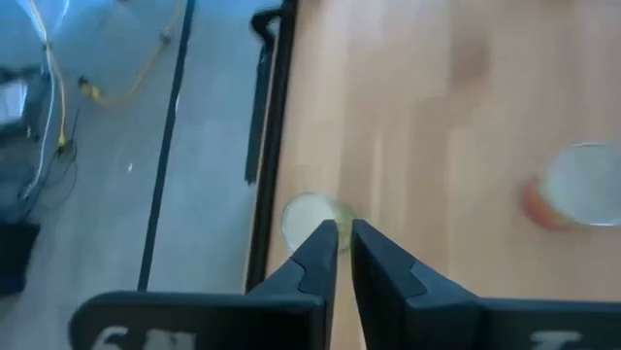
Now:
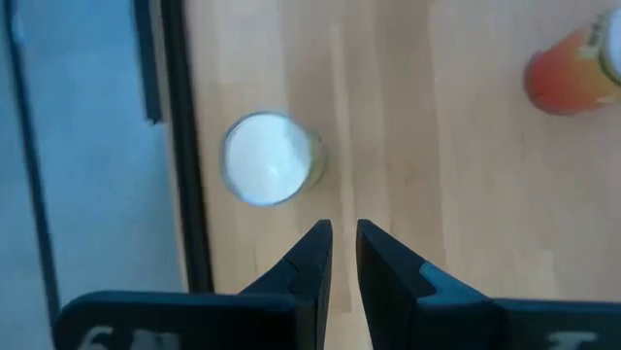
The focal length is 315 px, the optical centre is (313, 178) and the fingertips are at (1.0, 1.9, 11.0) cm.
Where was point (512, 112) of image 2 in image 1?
[508, 220]
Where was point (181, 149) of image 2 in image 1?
[261, 204]
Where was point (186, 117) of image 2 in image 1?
[269, 184]
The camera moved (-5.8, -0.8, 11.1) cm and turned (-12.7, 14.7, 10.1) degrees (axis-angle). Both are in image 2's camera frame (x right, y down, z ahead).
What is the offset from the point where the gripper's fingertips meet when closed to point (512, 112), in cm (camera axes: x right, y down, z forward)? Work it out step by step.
Same point in image 1: (508, 220)
Lens distortion: small
Without the rotation = (508, 220) rotated by (12.7, -14.7, -10.1) degrees = (408, 125)
Disparity in x = 408 − 512 = -104 px
Pixels from centre = 408 − 313 = 95 px
Depth = (focal length × move right − pixels from centre × move ahead) / disparity = (315 × (-5.8) − 95 × 11.1) / (-104) = (-1827 − 1054.5) / (-104) = -2881.5 / (-104) = 27.7 cm
Right of the camera ≈ 17.8 cm
Down from the camera ≈ -5.8 cm
Offset = (right, down, depth) − fingertips = (17.8, -5.8, 27.7) − (1.0, 1.9, 11.0) = (16.8, -7.7, 16.7) cm
Is that point where the fingertips would close? no
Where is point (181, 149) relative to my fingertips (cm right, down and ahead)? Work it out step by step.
Same point in image 1: (261, 204)
Lens distortion: small
Without the rotation = (261, 204) rotated by (12.7, -14.7, -10.1) degrees = (172, 150)
Disparity in x = 172 − 181 = -9 px, too small to triangulate
Depth ≈ 32.1 cm
Right of the camera = (x − centre x) × depth / focal length = (181 − 313) × 32.1 / 315 = -13.5 cm
Down from the camera = (y − centre y) × depth / focal length = (149 − 178) × 32.1 / 315 = -3.0 cm
Offset = (right, down, depth) − fingertips = (-13.5, -3.0, 32.1) − (1.0, 1.9, 11.0) = (-14.5, -4.9, 21.1) cm
Is that point where the fingertips would close? no
